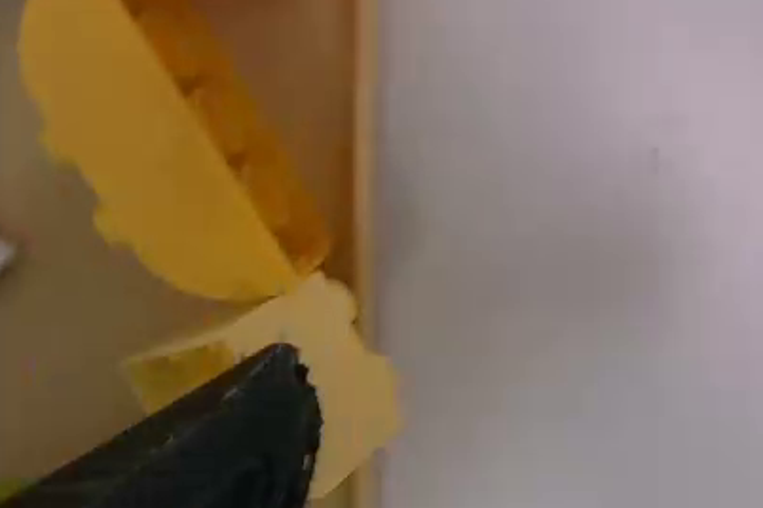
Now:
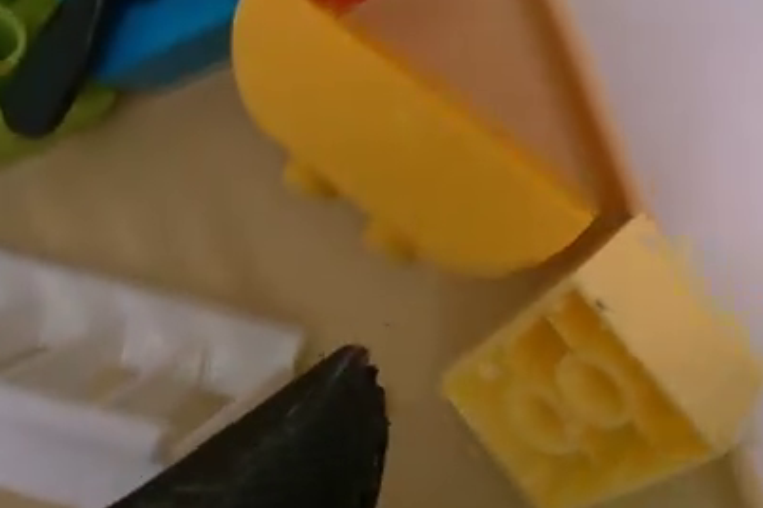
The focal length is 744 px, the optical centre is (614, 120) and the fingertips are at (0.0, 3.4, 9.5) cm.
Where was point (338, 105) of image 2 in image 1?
[107, 103]
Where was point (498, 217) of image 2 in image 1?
[214, 251]
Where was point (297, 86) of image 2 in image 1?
[75, 71]
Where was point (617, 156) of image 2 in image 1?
[357, 220]
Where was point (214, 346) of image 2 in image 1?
out of view
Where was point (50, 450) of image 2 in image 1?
out of view
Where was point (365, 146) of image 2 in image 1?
[118, 149]
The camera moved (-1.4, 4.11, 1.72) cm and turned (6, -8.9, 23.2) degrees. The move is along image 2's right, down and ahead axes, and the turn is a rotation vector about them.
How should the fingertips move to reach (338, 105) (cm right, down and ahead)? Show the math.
Match in image 1: (107, 103)
Lens distortion: small
Without the rotation = (107, 103) rotated by (-6, 8.9, -23.2) degrees = (298, 343)
Parallax in y = 343 − 105 = 238 px
Pixels from centre = 343 − 120 = 223 px
Depth = (focal length × move down − pixels from centre × move ahead) / parallax = (744 × 4.11 − 223 × 1.72) / 238 = (3057.84 − 383.56) / 238 = 2674.28 / 238 = 11.2 cm
Right of the camera = (x − centre x) × depth / focal length = (338 − 614) × 11.2 / 744 = -4.2 cm
Down from the camera = (y − centre y) × depth / focal length = (105 − 120) × 11.2 / 744 = -0.2 cm
From the fingertips = (right, down, depth) − fingertips = (-4.2, -0.2, 11.2) − (0.0, 3.4, 9.5) = (-4.2, -3.6, 1.7) cm
Between the fingers? no
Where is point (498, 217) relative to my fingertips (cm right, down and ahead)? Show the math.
Match in image 1: (214, 251)
Lens distortion: small
Without the rotation = (214, 251) rotated by (-6, 8.9, -23.2) degrees = (434, 443)
Parallax in y = 443 − 217 = 226 px
Pixels from centre = 443 − 120 = 323 px
Depth = (focal length × move down − pixels from centre × move ahead) / parallax = (744 × 4.11 − 323 × 1.72) / 226 = (3057.84 − 555.56) / 226 = 2502.28 / 226 = 11.1 cm
Right of the camera = (x − centre x) × depth / focal length = (498 − 614) × 11.1 / 744 = -1.7 cm
Down from the camera = (y − centre y) × depth / focal length = (217 − 120) × 11.1 / 744 = 1.4 cm
From the fingertips = (right, down, depth) − fingertips = (-1.7, 1.4, 11.1) − (0.0, 3.4, 9.5) = (-1.7, -2.0, 1.6) cm
Between the fingers? no
